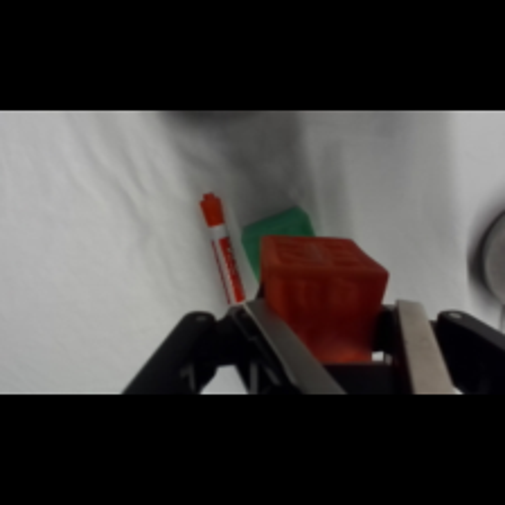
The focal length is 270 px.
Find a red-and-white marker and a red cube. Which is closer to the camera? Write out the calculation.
Red-and-white marker: at (210, 206), depth: about 24.0 cm
Red cube: at (330, 294), depth: about 11.3 cm
Comparison: 11.3 < 24.0
Closer: red cube
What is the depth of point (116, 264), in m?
0.266
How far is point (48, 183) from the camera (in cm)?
24.6
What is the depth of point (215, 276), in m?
0.269
